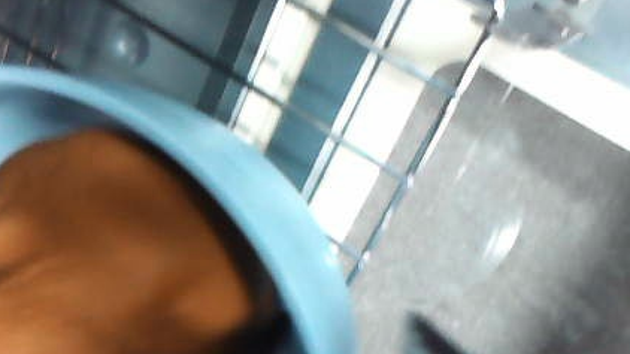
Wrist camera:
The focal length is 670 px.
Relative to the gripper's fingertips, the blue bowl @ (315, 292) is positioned 0.007 metres left, 0.016 metres up and 0.014 metres back.
